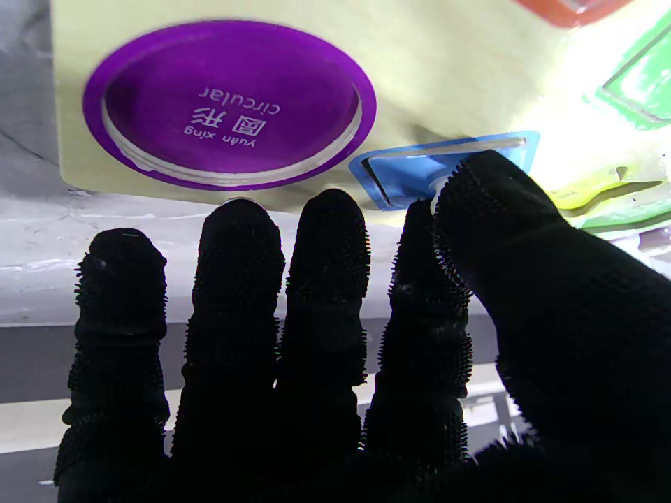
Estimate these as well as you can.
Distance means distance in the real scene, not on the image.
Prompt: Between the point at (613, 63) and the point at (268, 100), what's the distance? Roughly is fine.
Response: 0.06 m

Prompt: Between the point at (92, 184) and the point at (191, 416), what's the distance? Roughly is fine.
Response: 0.06 m

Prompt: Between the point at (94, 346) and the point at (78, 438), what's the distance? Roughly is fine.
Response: 0.02 m

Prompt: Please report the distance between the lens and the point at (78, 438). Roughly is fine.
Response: 0.09 m

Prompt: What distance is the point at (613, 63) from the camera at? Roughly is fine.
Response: 0.07 m

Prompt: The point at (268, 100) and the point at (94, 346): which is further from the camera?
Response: The point at (94, 346)

